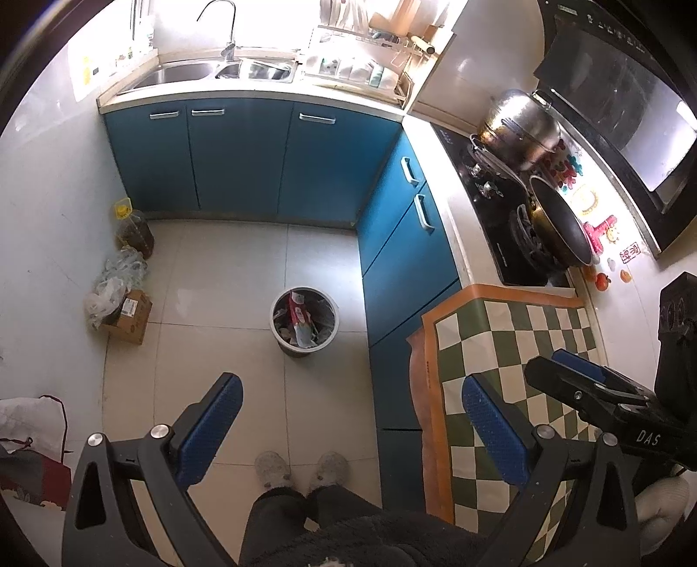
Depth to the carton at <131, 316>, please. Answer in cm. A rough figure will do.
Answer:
Approximately 77 cm.
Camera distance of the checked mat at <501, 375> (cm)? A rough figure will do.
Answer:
It's 42 cm away.
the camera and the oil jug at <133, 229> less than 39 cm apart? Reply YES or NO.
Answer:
NO.
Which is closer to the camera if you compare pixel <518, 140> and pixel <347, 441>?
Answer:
That's pixel <518, 140>.
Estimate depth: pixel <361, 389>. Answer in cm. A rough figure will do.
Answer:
Depth: 107 cm.
